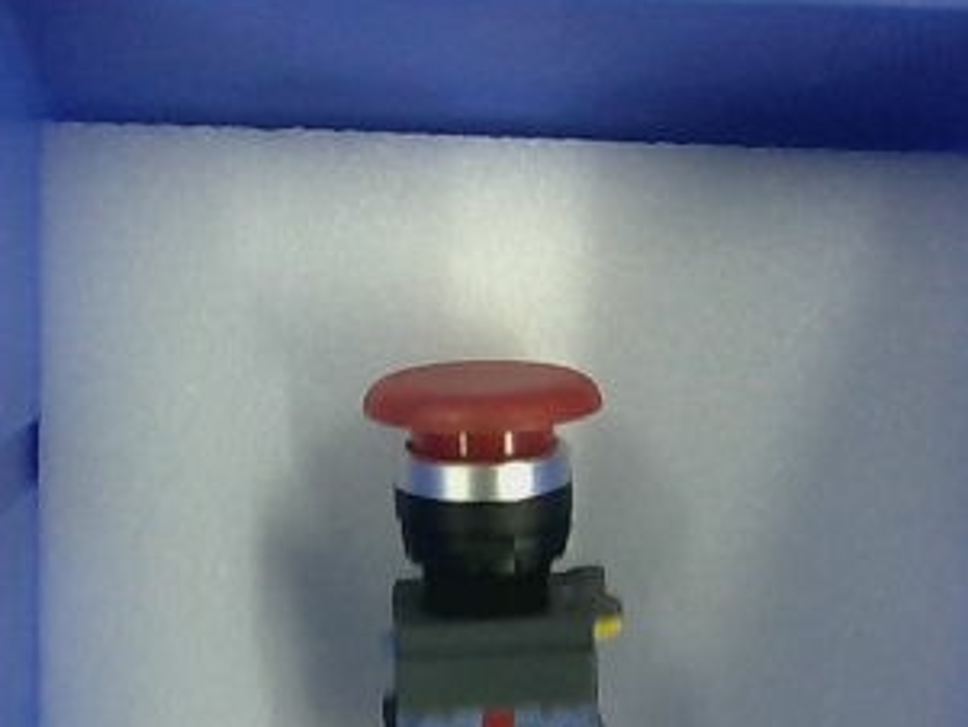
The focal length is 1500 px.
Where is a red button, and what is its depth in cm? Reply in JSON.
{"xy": [477, 410], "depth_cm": 23.5}
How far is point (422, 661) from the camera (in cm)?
24.0
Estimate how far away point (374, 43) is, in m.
0.237
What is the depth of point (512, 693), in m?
0.241
